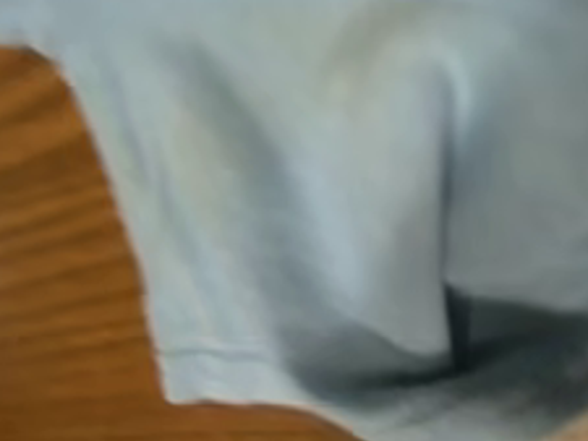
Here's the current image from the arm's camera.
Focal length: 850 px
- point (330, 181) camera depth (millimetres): 186
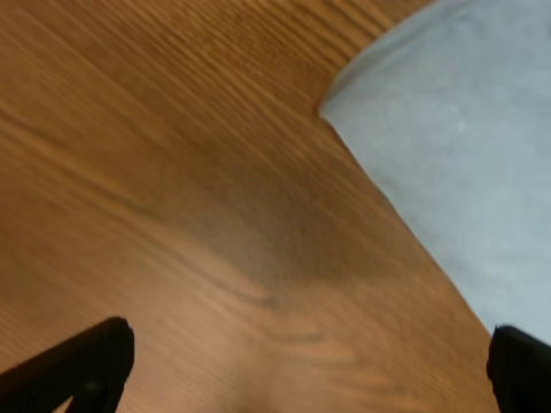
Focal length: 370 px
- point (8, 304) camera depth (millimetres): 266
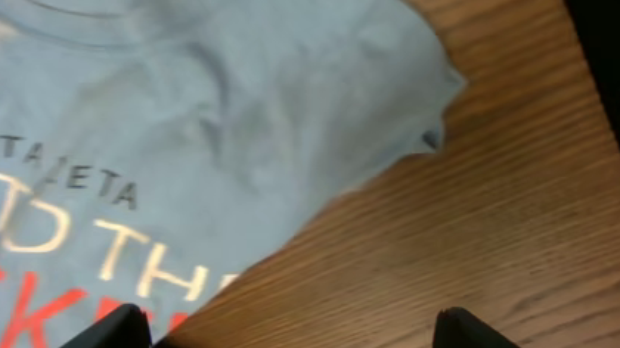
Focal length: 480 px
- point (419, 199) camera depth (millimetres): 233
